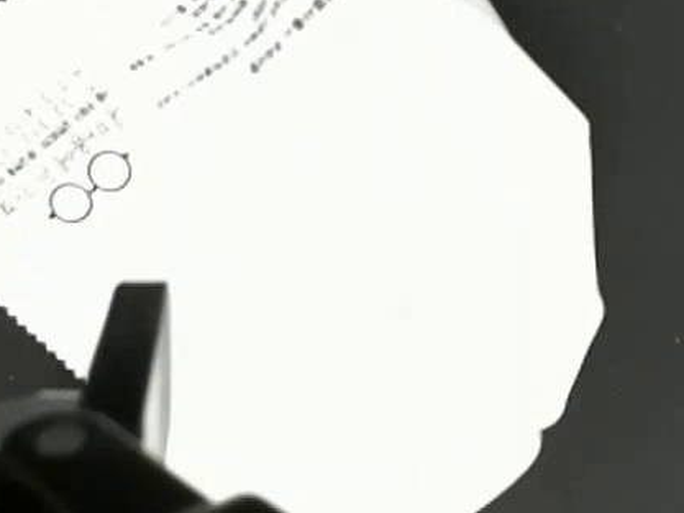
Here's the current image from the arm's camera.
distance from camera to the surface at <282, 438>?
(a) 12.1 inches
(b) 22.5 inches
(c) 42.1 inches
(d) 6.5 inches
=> a
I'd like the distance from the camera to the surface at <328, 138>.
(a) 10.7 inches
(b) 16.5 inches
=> a
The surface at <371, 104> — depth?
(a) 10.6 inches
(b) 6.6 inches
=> a
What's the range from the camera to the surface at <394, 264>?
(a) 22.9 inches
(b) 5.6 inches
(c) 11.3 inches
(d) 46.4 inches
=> c
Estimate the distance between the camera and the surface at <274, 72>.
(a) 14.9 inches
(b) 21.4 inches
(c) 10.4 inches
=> c
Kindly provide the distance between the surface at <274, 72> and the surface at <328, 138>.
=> 0.8 inches
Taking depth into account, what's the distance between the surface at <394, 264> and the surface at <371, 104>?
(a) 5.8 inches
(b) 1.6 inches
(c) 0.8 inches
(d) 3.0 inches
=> b
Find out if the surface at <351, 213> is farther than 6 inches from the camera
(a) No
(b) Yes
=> b
